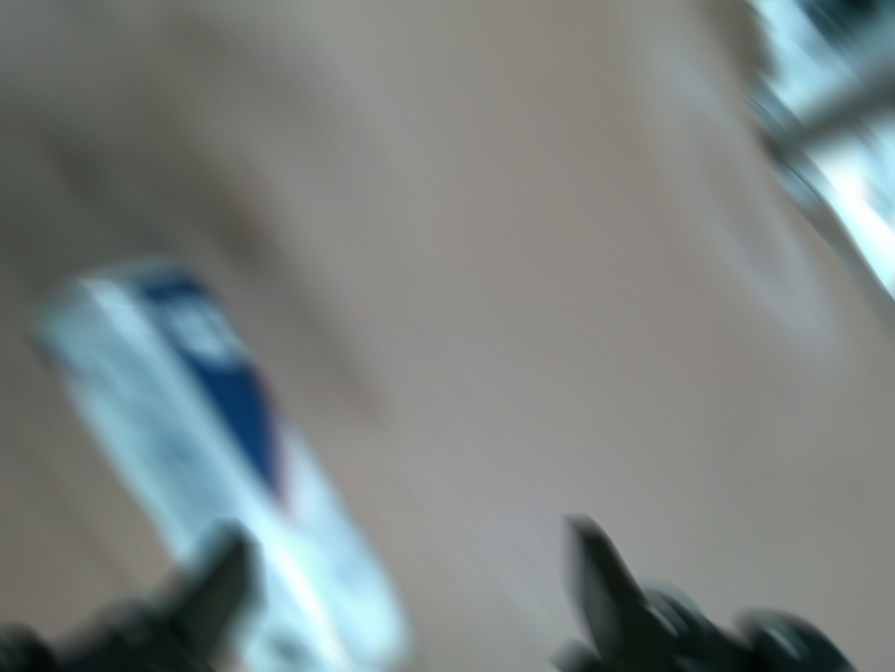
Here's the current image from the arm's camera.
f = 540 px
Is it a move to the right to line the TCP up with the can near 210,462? No.
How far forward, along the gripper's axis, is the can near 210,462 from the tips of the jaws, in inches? About 2.3 inches along the axis.
